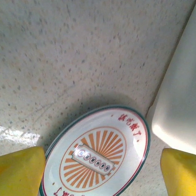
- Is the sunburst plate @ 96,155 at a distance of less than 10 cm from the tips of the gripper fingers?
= no
